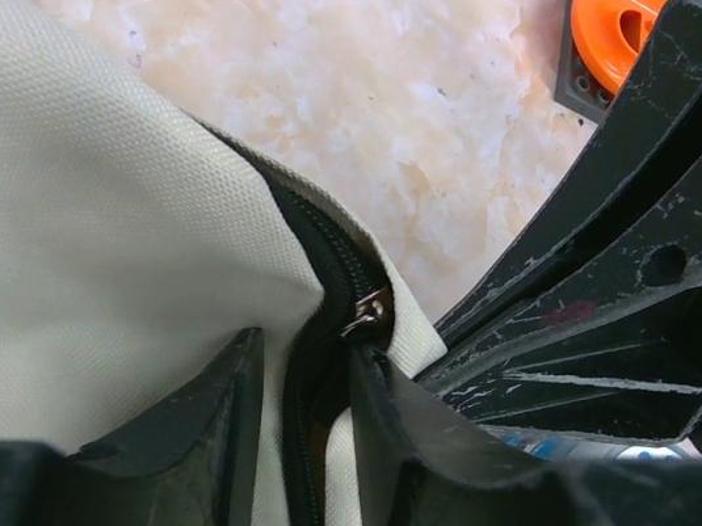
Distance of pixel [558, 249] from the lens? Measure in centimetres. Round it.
14 cm from the camera.

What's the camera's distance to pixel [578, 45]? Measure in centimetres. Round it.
34 cm or so.

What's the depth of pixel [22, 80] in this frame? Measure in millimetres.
About 111 mm from the camera.

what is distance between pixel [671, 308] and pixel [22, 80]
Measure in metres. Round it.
About 0.15 m apart.

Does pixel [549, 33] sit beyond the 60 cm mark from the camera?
nope

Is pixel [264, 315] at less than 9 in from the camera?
yep

